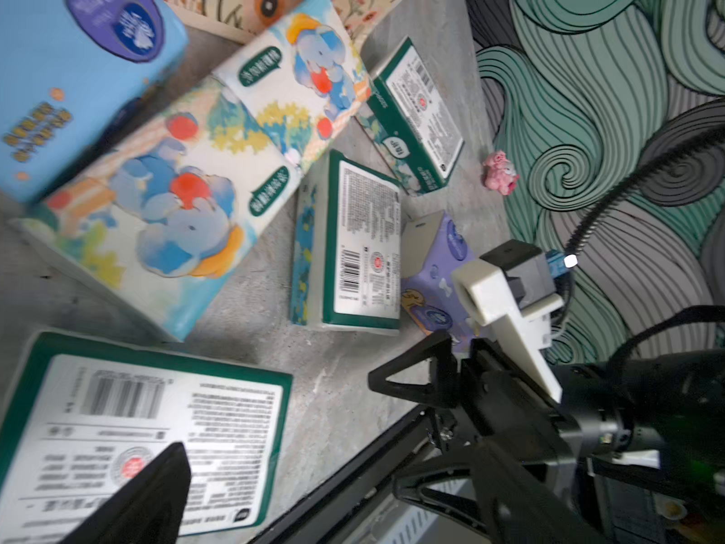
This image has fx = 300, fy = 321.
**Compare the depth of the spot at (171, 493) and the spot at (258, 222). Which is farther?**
the spot at (258, 222)

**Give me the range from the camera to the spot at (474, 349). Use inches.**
11.1 in

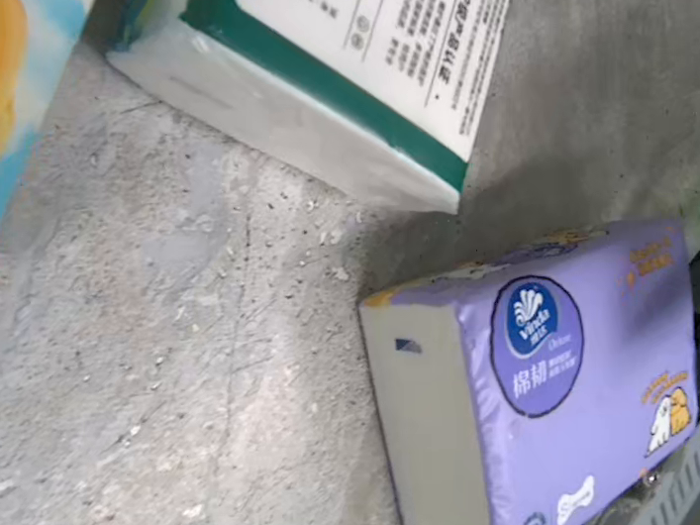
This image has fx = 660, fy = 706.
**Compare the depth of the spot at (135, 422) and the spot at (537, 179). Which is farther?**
the spot at (537, 179)

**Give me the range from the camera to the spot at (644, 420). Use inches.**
9.8 in

